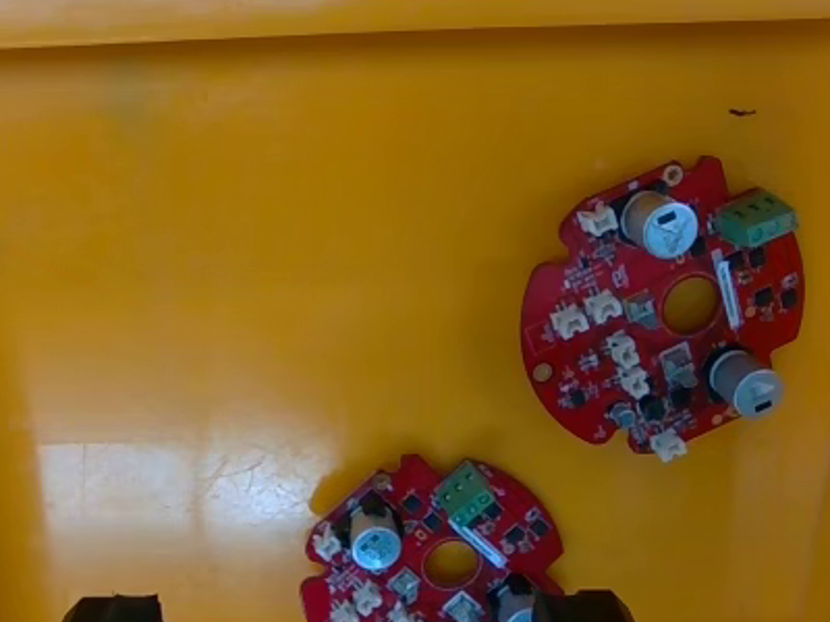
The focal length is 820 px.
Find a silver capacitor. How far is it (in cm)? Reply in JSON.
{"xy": [735, 376], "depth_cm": 24.3}
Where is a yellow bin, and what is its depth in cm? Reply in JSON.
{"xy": [233, 73], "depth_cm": 23.1}
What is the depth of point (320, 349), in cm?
26.1
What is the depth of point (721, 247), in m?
0.242
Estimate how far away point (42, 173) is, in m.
0.242
